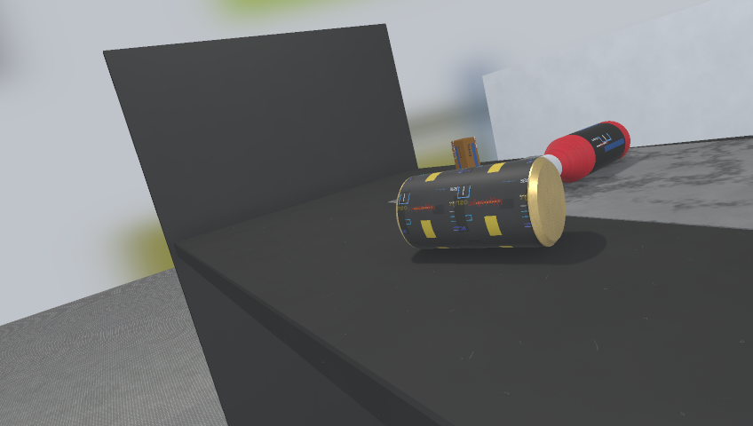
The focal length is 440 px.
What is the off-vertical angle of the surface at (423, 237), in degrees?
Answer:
27 deg.
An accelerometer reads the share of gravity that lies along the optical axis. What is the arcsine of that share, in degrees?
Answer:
10 deg.
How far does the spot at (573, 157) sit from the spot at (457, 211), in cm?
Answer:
22.9 cm.
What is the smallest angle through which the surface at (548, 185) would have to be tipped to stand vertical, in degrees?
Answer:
0 deg.
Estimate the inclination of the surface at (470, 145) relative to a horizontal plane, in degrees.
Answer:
90 deg.
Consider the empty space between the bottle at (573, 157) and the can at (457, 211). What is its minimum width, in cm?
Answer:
13.1 cm.
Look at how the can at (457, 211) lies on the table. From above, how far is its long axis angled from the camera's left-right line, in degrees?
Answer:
39 deg.
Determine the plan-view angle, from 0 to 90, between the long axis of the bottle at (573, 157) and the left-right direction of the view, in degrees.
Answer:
39 deg.
